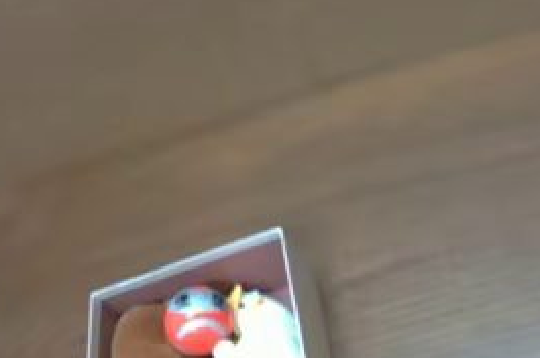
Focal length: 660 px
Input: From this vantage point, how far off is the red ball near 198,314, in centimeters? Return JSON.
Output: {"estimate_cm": 55.4}
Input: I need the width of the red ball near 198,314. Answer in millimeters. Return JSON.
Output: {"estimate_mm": 57}
